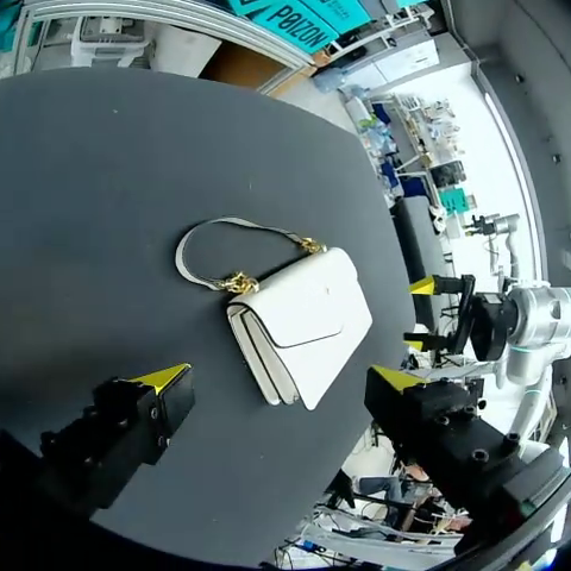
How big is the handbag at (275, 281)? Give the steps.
Physical size ≈ 22.7 cm
Edge pixels: (232, 218), (338, 373)
Size in the image = sqrt((338 - 232)^2 + (373 - 218)^2) = 188 px
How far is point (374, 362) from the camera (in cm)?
50.0
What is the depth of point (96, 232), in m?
0.173
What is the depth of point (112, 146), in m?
0.185
